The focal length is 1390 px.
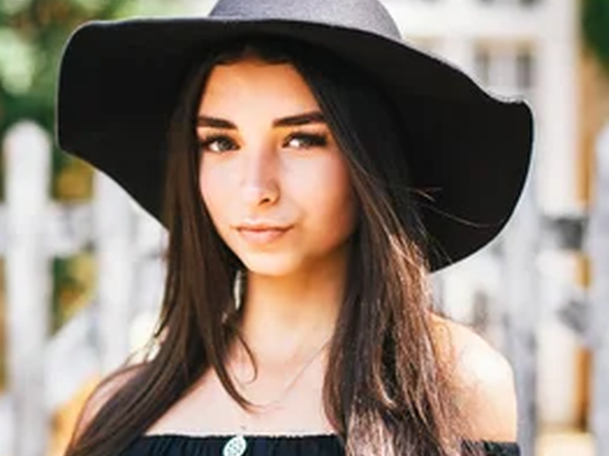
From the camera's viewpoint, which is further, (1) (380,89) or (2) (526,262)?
(2) (526,262)

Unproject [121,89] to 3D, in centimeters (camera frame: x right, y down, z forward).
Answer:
(-25, -19, 190)

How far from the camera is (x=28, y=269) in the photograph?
3.17m

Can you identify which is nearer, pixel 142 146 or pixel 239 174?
pixel 239 174

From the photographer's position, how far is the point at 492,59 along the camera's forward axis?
876 cm

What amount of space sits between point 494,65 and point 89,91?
23.2 feet

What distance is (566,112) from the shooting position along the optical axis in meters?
8.71

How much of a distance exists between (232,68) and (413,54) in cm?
22

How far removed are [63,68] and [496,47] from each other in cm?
710

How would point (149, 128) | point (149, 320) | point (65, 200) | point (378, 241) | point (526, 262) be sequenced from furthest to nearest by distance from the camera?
1. point (65, 200)
2. point (149, 320)
3. point (526, 262)
4. point (149, 128)
5. point (378, 241)

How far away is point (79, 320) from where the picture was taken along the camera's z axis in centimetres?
320

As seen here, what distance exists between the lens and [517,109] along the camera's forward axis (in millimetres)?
1718

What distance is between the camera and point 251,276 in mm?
1851

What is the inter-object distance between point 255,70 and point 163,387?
0.43m

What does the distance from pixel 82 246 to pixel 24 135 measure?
0.29m

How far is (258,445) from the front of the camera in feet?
5.48

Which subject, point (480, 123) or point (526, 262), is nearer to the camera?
point (480, 123)

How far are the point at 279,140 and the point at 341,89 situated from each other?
0.10 m

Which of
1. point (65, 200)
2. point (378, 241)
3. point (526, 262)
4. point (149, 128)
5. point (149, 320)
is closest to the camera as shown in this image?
point (378, 241)

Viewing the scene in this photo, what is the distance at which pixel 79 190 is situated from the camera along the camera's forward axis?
740cm

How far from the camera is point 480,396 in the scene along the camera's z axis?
1664 mm

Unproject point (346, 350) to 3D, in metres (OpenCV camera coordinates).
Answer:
(0.05, 0.15, 1.69)

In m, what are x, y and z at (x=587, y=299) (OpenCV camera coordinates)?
(0.65, 0.17, 3.28)
